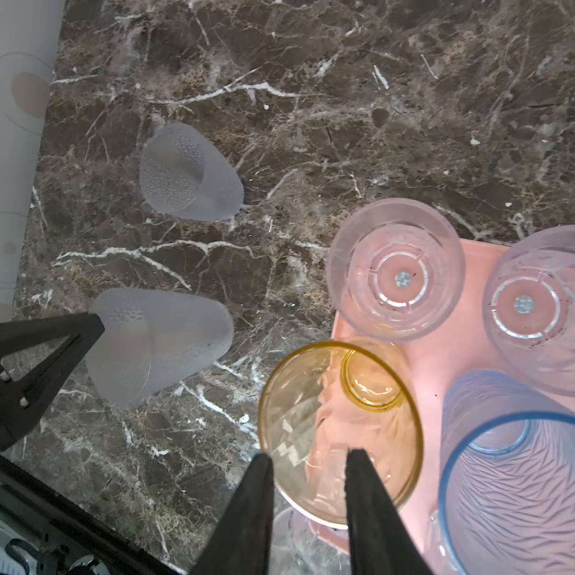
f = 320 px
* **remaining stroke from the jaw tips to the tray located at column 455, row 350:** 0.152 meters.
* **lateral move to align with the tray:** Right 0.123 meters.
